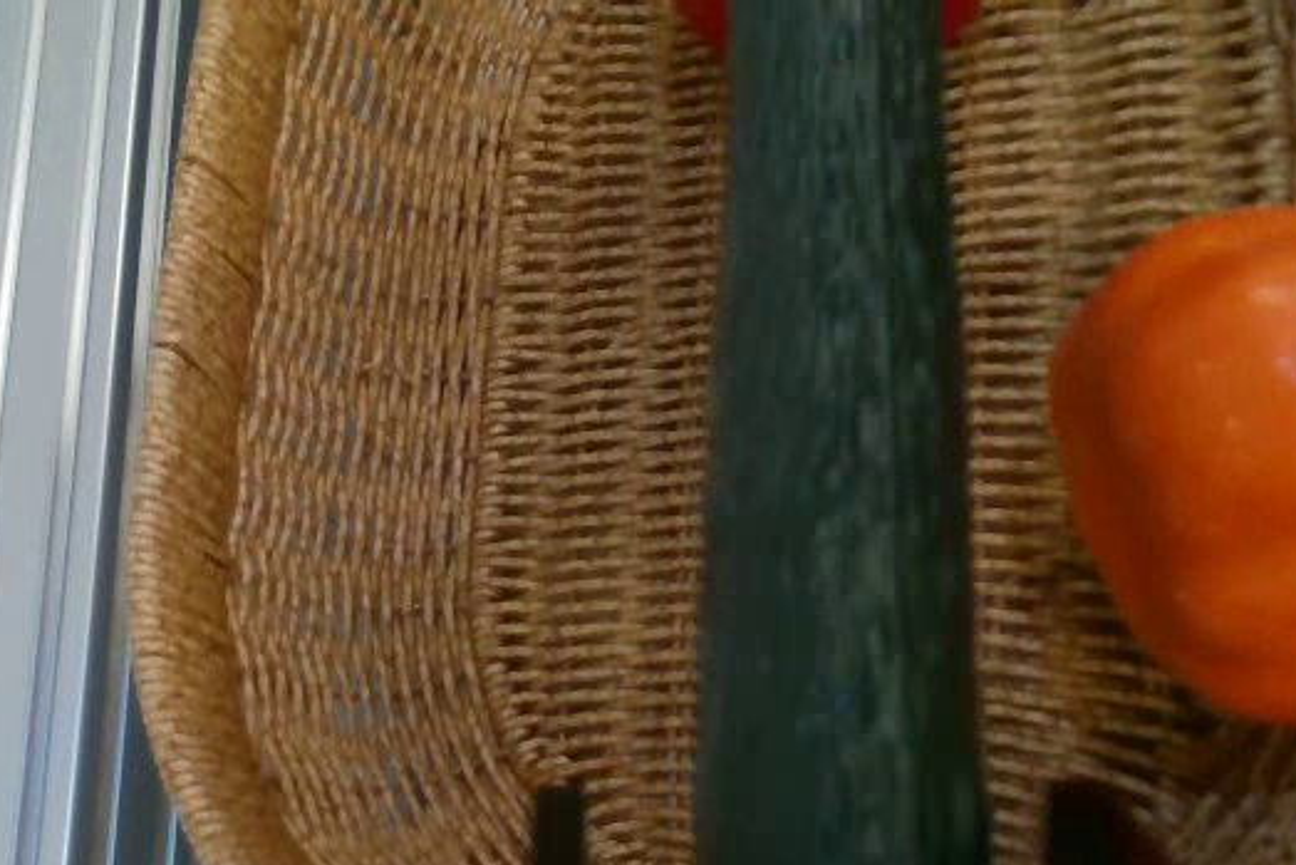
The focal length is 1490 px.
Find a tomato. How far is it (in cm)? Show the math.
Position in the image: (1220, 474)
Edge pixels: (1190, 221), (1190, 690)
Size in the image = 690 − 221 = 469 px
True size ≈ 7.5 cm
Distance = focal length × true size / size in the image = 1490 × 7.5 / 469 = 23.8 cm
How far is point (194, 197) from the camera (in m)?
0.358
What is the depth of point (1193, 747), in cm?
28.6
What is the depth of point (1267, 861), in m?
0.278
